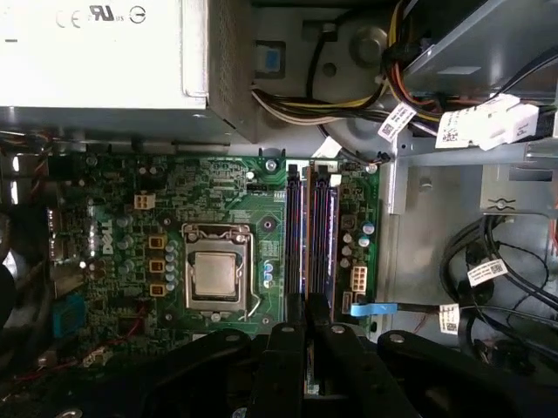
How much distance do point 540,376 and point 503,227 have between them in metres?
0.11

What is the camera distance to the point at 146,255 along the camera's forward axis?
259mm

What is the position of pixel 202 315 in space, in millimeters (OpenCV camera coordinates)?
(-59, 79, 264)

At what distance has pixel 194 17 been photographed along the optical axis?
10.3 centimetres

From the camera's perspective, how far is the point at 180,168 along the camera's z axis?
0.25m

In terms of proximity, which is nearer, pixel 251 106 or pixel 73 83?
pixel 73 83

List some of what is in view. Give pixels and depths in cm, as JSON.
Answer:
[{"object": "processor socket", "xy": [215, 274], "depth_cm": 25.5}]

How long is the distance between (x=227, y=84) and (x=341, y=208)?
5.49 inches

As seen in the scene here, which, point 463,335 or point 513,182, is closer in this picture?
point 513,182

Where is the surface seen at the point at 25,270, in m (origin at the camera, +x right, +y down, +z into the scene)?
(-0.144, 0.033, 0.193)

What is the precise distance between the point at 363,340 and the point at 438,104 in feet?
0.59

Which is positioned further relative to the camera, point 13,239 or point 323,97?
point 323,97

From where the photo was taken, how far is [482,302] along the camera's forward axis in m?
0.24

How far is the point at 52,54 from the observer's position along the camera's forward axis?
0.345 feet

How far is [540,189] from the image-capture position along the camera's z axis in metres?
0.20

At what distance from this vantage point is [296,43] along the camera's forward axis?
0.25m

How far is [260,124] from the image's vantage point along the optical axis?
0.836ft

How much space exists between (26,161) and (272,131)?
163mm
